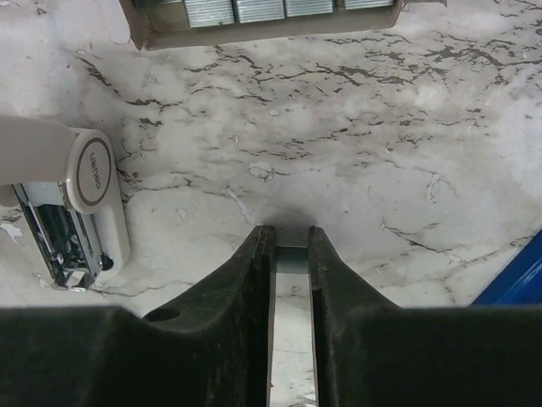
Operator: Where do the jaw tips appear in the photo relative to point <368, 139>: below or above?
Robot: In the photo, the jaw tips are below point <368, 139>.
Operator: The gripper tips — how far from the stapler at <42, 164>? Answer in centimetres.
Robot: Around 8.1cm to the stapler at <42, 164>.
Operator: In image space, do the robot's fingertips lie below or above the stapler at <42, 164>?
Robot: The robot's fingertips appear below the stapler at <42, 164> in the photo.
